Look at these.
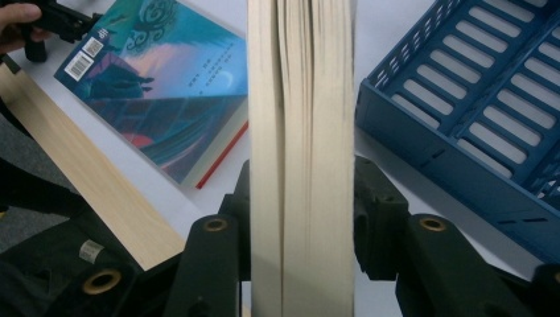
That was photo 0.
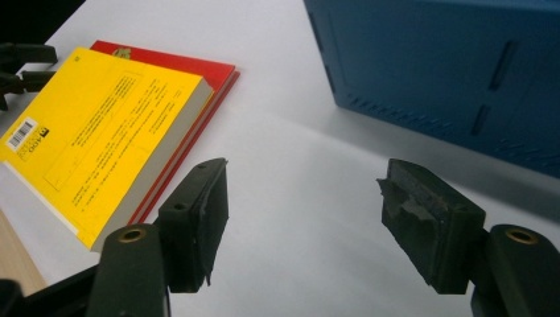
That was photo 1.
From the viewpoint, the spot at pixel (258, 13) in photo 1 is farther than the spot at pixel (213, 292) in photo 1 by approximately 111 mm.
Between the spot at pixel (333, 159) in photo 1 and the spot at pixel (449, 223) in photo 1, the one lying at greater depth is the spot at pixel (333, 159) in photo 1.
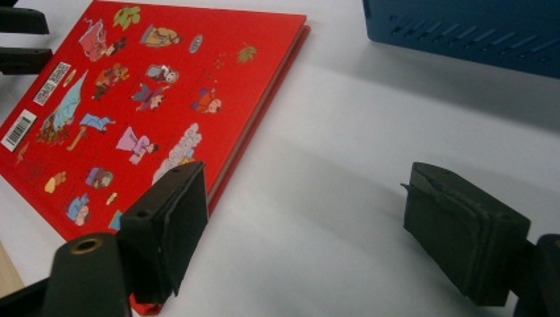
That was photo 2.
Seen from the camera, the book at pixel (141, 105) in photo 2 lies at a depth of 188 mm.
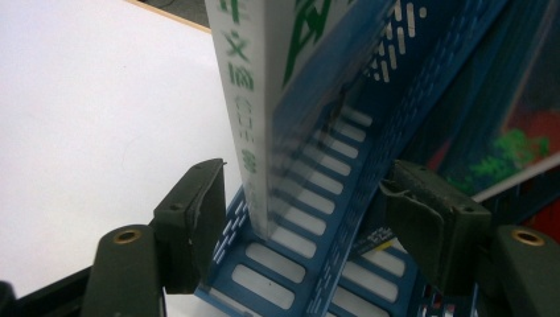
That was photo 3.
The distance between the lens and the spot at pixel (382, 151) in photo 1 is 176 mm.
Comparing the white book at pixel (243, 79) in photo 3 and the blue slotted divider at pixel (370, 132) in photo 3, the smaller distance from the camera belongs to the white book.
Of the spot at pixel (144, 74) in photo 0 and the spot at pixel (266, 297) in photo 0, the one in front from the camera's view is the spot at pixel (266, 297) in photo 0.
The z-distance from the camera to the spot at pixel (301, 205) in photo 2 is 132 mm.
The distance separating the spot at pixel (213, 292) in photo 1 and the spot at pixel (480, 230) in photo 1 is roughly 153 mm.
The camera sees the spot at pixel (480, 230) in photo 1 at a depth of 67 mm.
